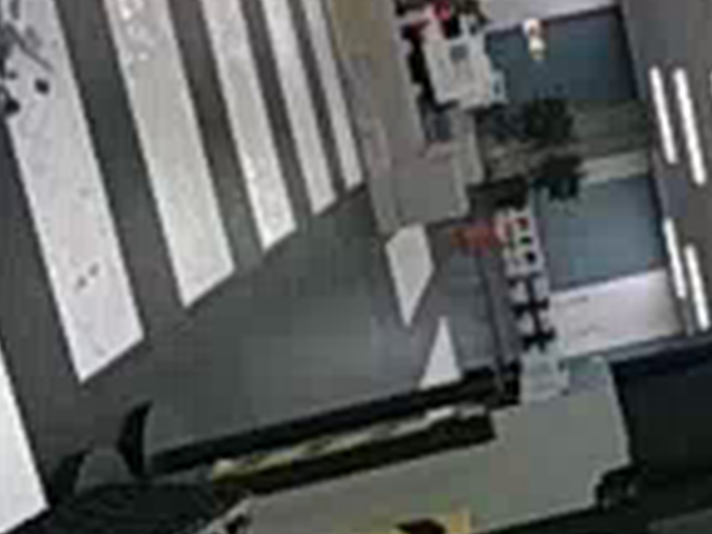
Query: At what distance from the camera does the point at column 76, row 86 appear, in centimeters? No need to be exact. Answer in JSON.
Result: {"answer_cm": 299}
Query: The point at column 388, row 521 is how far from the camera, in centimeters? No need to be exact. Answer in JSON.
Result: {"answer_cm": 268}
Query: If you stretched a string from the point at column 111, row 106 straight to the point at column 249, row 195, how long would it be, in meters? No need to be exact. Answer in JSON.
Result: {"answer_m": 1.17}
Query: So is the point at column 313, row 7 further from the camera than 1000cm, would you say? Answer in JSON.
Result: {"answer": false}
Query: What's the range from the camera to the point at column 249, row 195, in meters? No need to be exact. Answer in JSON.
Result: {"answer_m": 4.30}
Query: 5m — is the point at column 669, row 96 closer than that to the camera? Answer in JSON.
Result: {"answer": false}
